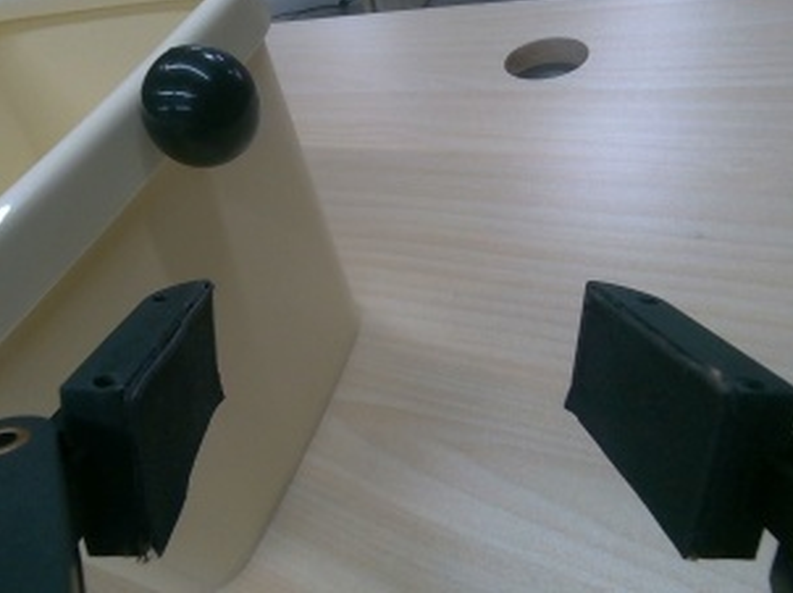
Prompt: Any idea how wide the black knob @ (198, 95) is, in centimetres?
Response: To fit around the black knob @ (198, 95), the fingers should spread 2.4 cm.

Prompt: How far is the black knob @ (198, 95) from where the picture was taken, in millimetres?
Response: The black knob @ (198, 95) has a depth from the camera of 117 mm.

